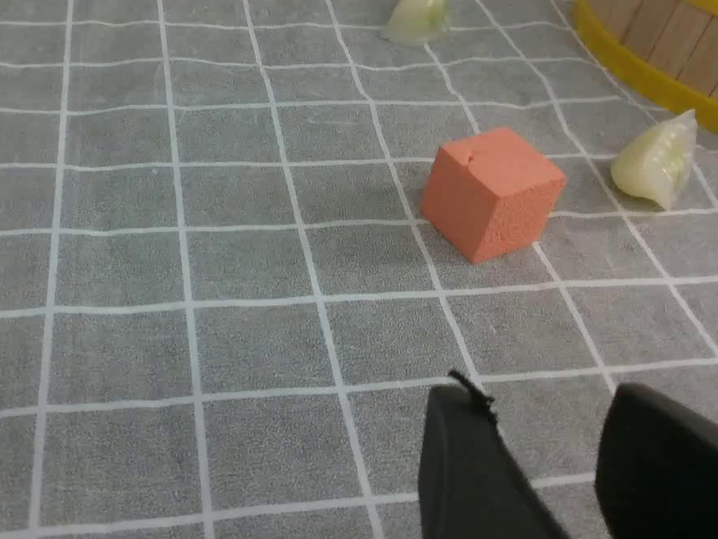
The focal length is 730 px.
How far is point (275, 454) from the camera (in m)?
0.226
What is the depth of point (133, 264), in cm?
27.6
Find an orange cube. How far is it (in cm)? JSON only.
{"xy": [494, 191], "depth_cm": 27.2}
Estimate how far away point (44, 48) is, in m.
0.376
